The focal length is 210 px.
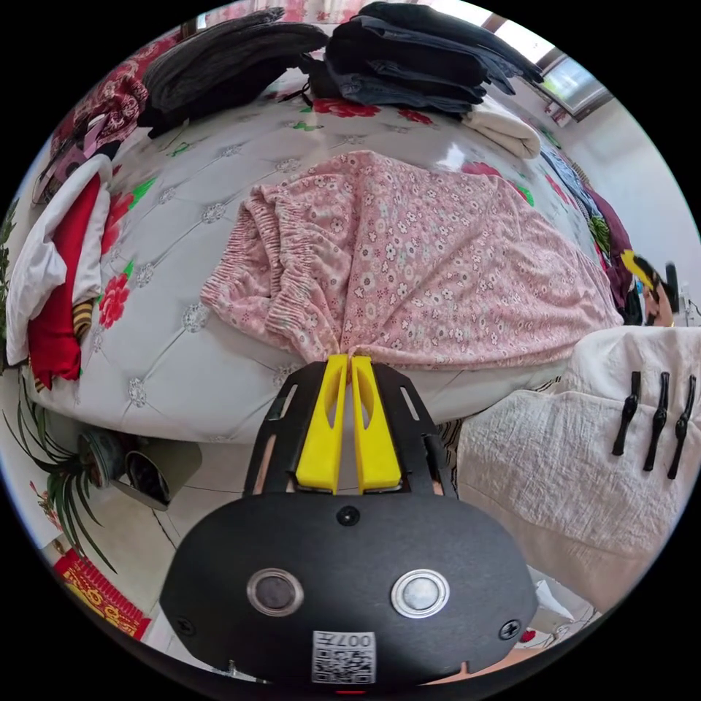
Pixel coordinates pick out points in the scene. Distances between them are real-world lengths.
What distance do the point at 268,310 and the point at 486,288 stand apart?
27.7cm

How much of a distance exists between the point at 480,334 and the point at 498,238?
0.592 ft

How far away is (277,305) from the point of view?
0.173 metres

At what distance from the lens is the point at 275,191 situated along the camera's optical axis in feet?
0.596

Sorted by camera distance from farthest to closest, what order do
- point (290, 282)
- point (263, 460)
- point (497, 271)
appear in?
1. point (497, 271)
2. point (290, 282)
3. point (263, 460)

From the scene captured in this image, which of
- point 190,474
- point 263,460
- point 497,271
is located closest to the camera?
point 263,460

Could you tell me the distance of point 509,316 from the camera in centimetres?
23.8

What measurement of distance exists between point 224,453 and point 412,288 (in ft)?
4.546

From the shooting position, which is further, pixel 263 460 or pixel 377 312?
pixel 377 312

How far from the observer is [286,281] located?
17.7 centimetres

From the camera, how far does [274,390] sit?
204 mm

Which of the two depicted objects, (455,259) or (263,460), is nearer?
(263,460)

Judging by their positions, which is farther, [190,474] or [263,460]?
[190,474]

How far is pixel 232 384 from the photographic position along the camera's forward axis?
198 millimetres

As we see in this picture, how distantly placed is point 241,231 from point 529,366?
0.438 meters

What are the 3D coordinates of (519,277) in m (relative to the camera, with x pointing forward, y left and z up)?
(0.260, -0.274, 0.130)

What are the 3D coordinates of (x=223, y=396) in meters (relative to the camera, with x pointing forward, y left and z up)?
(0.196, 0.143, -0.044)

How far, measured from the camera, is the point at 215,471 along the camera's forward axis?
39.92 inches

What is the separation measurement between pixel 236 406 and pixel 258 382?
39 mm

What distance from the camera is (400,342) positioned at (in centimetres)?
21.4

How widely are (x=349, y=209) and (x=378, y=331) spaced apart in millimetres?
148

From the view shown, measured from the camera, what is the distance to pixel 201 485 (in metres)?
0.978

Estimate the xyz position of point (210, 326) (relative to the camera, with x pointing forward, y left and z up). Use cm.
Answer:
(19.7, 16.1, 3.3)
